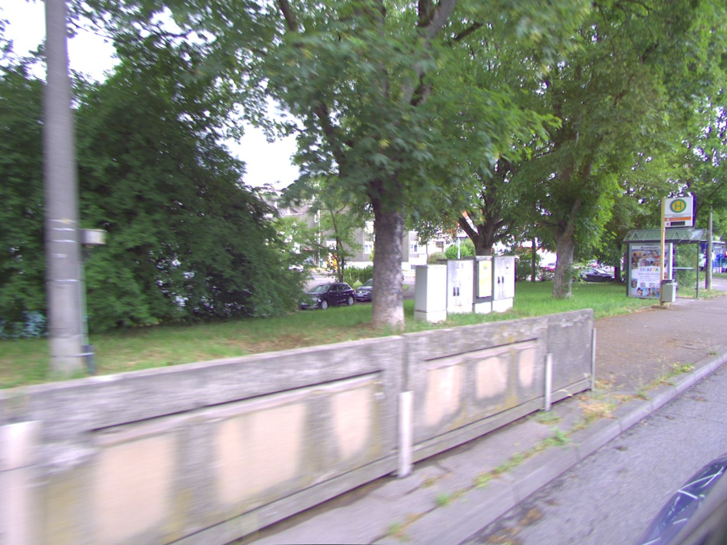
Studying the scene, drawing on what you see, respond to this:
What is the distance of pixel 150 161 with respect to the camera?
25.9 ft

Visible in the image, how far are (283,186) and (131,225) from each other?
3043mm

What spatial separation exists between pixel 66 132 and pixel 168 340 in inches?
125

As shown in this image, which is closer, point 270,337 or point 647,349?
point 270,337

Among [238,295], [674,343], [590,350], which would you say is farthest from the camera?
[238,295]

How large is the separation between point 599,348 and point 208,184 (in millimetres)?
8929

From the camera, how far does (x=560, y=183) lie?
49.1 feet

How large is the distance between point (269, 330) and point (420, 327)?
8.35 ft

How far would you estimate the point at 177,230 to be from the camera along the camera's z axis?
8.09 m

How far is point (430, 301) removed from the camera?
8.76 meters

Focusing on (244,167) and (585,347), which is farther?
(244,167)

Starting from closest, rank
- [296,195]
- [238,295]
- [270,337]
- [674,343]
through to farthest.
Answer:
[296,195] < [270,337] < [674,343] < [238,295]

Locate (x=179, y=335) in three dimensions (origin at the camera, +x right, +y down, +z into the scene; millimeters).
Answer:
(-2887, 953, 6874)

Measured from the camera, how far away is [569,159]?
15.6m

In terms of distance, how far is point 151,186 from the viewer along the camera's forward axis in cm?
771

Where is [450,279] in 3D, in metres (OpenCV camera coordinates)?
(1.95, 0.16, 10.33)

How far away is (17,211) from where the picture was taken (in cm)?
769

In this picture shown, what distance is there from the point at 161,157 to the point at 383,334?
16.1 ft

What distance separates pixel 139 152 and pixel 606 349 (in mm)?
8270

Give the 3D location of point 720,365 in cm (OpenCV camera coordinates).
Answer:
(549, 138, 741)

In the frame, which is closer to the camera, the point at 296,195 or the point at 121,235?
the point at 296,195

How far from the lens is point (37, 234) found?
7.05m

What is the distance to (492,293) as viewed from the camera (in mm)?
11546
